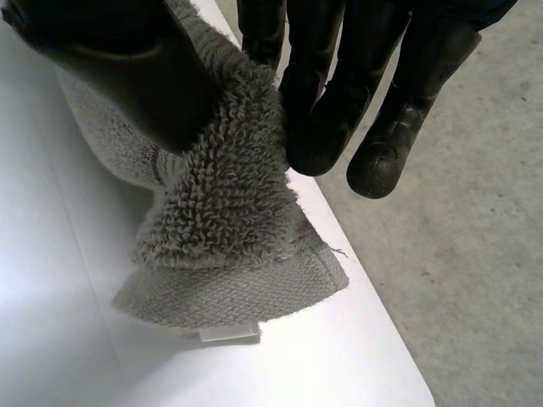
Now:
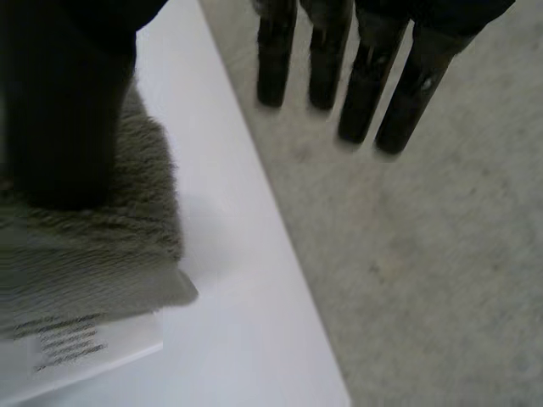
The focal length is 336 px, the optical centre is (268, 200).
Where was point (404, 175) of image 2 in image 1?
[438, 202]
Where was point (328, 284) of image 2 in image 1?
[392, 288]
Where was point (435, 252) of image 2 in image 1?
[470, 257]
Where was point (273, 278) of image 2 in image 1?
[350, 288]
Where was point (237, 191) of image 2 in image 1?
[316, 228]
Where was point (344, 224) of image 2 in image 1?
[397, 242]
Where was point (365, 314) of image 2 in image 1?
[423, 308]
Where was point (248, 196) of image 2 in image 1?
[323, 230]
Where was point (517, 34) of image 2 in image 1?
[508, 93]
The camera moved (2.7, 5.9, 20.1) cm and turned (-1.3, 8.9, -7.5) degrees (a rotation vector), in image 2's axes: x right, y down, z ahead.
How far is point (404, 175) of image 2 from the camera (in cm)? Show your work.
In image 1: (438, 202)
Lens distortion: small
Without the rotation = (438, 202) rotated by (1.3, -8.9, 7.5) degrees = (376, 212)
Disparity in y = 212 - 175 = 37 px
Pixels from centre = 212 - 200 = 12 px
Depth = (focal length * move down - pixels from centre * move ahead) / disparity = (336 * 5.9 - 12 * 20.1) / 37 = (1982.4 - 241.2) / 37 = 1741.2 / 37 = 47.1 cm
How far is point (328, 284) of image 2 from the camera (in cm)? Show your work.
In image 1: (392, 288)
Lens distortion: small
Without the rotation = (392, 288) rotated by (1.3, -8.9, 7.5) degrees = (324, 288)
Disparity in x = 324 - 328 = -4 px, too small to triangulate
Depth by eye: about 51.3 cm
